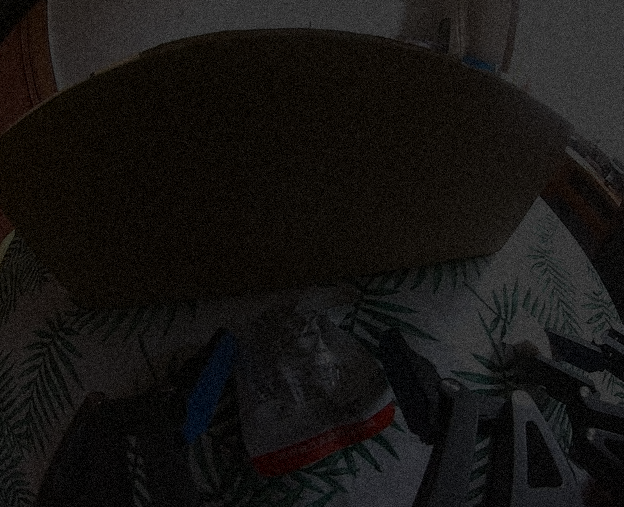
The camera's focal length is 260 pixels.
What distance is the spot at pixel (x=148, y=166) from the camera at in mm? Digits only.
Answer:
67
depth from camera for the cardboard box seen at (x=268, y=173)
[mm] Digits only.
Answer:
82
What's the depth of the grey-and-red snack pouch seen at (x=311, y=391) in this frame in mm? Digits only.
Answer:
90
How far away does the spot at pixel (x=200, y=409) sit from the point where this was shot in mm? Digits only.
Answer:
67
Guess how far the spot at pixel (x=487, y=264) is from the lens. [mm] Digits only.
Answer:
166
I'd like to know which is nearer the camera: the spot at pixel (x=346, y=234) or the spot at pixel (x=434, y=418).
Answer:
spot at pixel (x=434, y=418)
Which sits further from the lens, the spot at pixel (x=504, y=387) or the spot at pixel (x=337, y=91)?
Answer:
spot at pixel (x=504, y=387)
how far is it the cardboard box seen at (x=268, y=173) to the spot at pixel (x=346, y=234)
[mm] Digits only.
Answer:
49
